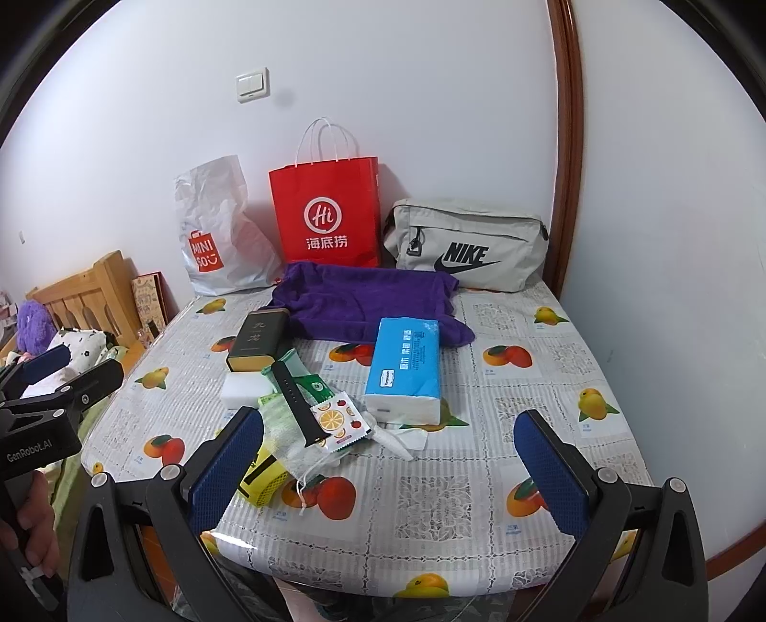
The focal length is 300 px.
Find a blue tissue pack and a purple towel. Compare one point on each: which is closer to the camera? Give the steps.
Blue tissue pack: at (402, 392), depth ≈ 33.1 cm
Purple towel: at (336, 303), depth ≈ 58.4 cm
Compare the depths: 33.1 < 58.4
Closer: blue tissue pack
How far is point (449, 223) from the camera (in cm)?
59.3
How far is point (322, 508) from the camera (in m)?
0.265
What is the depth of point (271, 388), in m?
0.374
